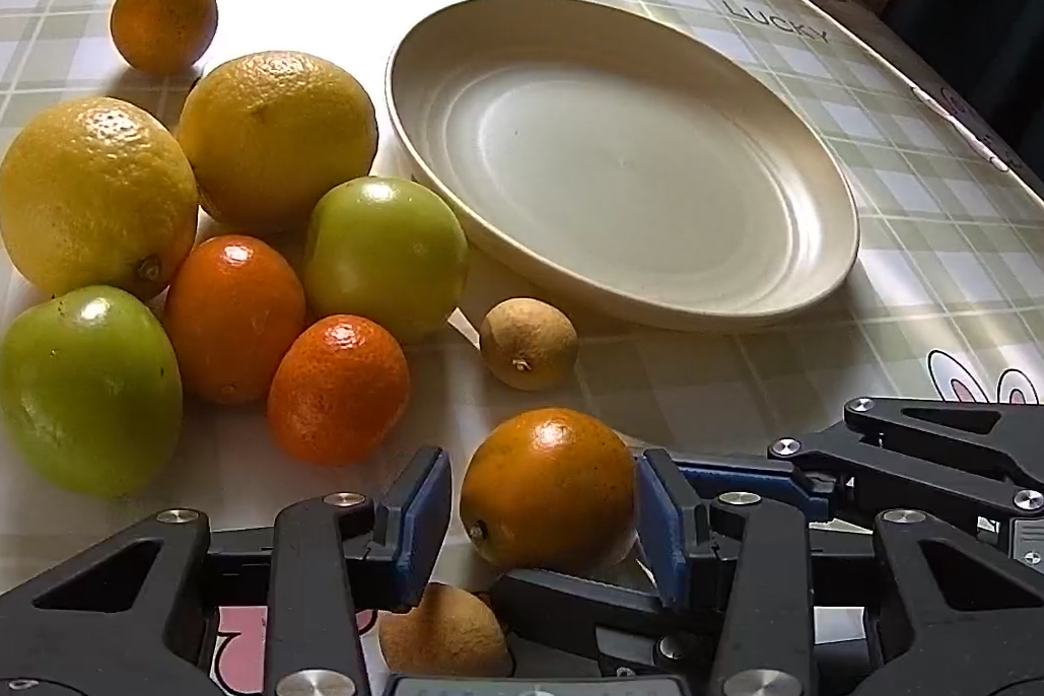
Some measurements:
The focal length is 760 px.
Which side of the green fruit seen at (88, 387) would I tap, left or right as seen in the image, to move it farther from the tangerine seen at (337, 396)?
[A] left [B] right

B

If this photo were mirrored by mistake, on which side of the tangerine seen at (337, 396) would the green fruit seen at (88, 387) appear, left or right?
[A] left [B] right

B

